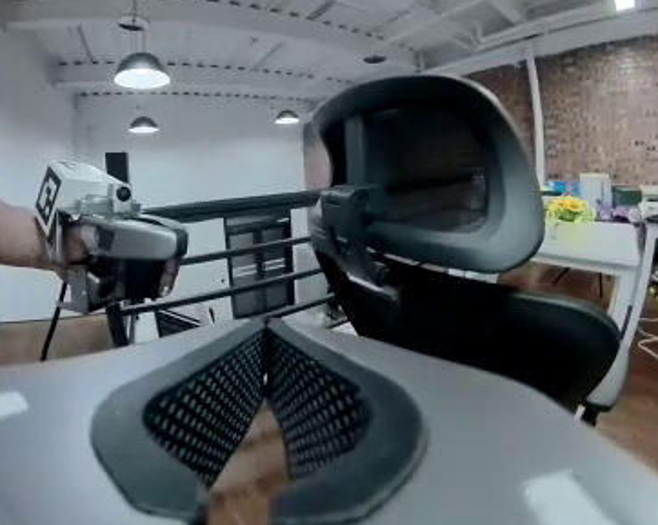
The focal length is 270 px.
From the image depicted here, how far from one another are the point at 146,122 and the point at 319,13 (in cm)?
326.7

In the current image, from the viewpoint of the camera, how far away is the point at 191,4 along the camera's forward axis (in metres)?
1.702

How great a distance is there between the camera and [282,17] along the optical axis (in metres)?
2.298

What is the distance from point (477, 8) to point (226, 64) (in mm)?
3855

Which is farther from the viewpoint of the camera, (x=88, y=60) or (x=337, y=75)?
(x=337, y=75)

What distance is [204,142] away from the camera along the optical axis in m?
5.209

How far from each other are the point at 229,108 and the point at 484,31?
17.095ft

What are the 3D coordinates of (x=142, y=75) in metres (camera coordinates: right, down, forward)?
(-1.512, -1.495, 1.555)

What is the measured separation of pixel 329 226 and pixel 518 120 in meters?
4.171

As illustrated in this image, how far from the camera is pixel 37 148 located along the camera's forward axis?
85.31 inches

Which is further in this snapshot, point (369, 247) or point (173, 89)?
point (173, 89)

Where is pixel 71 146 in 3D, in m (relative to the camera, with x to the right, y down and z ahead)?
(-4.952, -2.000, 3.510)

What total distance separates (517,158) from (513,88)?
13.908ft

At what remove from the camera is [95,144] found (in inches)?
152.69

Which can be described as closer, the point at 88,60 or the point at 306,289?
the point at 88,60

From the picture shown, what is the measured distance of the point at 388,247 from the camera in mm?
298

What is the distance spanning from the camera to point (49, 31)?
135.7cm

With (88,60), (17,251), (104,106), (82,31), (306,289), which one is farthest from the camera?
(306,289)

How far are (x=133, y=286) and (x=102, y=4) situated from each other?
3107 mm

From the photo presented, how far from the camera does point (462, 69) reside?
3354 mm

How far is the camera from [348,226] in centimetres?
29.9

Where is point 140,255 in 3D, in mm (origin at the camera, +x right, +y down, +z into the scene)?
(-159, 1, 202)

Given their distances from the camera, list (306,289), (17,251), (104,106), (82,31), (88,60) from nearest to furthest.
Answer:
(17,251), (82,31), (88,60), (104,106), (306,289)
